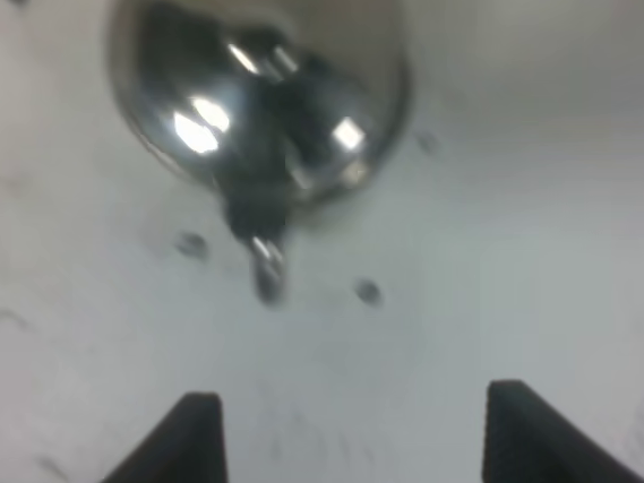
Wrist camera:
Distance, the spot at [50, 322] to the spot at [333, 113] (m)? Just the number.
0.138
If I'm looking through this camera, how far away is the spot at [630, 1] (m)? Just the number.
0.266
Based on this photo, what's the distance between the spot at [332, 144] and the spot at [630, 1] (m)? Just the number.
0.127
Estimate how far from the lens the spot at [333, 113] is. Give it in m. Just the number.
0.266
How far does the spot at [131, 86] lie from the point of view of this shot (m)? Just the number.
0.263
For the log: distance between the spot at [250, 270] and the spot at [131, 86] (m)? Just the number.
0.084
